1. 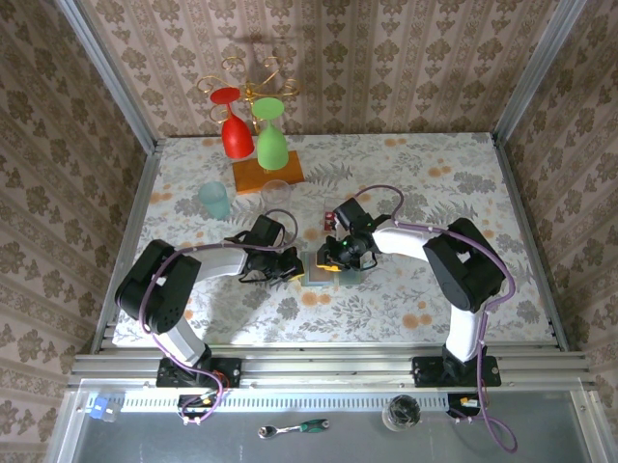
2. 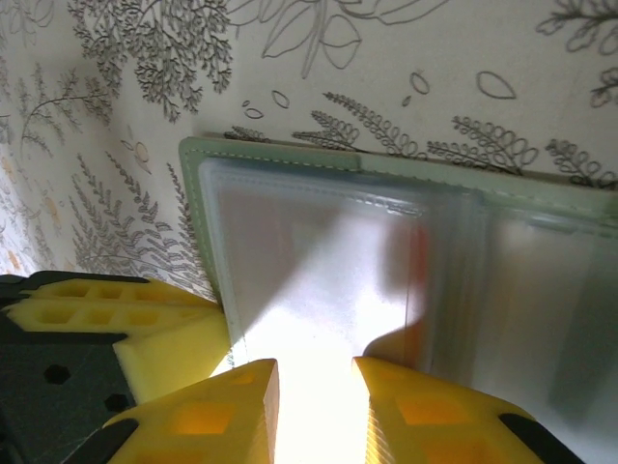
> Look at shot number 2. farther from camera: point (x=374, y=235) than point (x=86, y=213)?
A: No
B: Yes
A: No
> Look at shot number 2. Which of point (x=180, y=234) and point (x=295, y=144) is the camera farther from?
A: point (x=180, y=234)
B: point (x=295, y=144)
A: point (x=180, y=234)
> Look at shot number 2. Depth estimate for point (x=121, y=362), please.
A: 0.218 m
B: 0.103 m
B: 0.103 m
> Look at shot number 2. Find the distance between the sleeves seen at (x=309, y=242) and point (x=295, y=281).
0.013 m
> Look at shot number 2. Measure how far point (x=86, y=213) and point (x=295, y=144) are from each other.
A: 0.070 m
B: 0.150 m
B: 0.150 m
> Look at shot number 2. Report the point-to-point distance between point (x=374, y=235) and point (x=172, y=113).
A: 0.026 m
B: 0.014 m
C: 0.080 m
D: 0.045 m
C: 0.080 m
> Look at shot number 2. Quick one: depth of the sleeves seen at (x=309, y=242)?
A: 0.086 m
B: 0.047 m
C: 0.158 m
A: 0.086 m
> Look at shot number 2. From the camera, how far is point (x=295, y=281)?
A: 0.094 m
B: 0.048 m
A: 0.094 m
